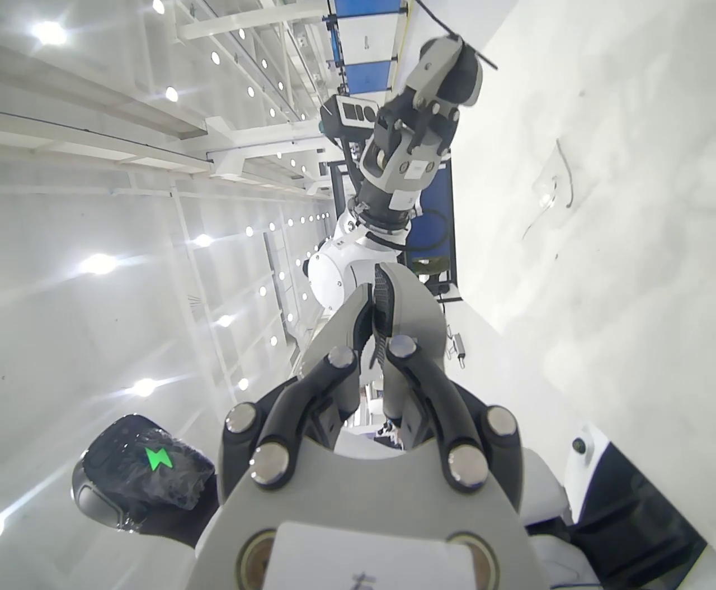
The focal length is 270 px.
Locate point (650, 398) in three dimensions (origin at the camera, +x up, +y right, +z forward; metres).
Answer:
(-0.119, 0.289, 0.257)

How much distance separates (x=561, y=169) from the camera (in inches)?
13.98

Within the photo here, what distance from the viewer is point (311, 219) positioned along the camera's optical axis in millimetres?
6718

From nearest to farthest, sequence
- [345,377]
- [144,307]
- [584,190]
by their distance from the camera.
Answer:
[345,377], [584,190], [144,307]

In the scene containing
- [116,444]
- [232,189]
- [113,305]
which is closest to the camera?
[116,444]

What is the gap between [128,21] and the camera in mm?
2826

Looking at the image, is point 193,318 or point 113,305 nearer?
point 113,305

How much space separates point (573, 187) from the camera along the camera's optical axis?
0.338m

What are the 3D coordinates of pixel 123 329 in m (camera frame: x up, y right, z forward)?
(-0.581, -2.916, 3.036)

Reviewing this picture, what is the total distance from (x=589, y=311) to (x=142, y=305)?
14.178ft

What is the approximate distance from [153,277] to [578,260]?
4399 millimetres

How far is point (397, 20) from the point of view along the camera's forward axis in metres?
3.735

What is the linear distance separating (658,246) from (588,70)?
21.2 centimetres

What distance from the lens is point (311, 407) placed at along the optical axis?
0.244 feet

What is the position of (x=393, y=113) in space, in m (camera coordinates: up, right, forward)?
(0.131, 0.022, 0.206)

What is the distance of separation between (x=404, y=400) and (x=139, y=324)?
427.4cm

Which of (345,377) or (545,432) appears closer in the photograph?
(345,377)

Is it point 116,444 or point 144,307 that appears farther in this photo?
point 144,307

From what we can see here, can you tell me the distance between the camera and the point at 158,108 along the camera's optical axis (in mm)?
3306

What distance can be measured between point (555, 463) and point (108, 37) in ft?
18.579

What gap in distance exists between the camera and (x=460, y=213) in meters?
0.773

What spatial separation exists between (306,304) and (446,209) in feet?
18.362

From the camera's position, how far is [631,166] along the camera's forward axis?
0.253 meters
